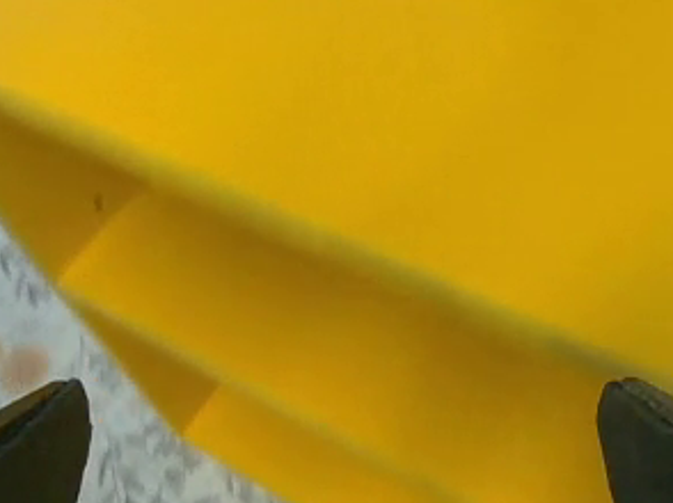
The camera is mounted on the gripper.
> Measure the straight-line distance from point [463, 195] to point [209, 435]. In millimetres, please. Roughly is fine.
389mm
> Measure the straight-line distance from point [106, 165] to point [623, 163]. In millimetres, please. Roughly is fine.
274mm
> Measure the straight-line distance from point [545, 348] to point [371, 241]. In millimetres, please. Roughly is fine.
47mm
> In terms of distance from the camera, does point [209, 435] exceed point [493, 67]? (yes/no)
yes
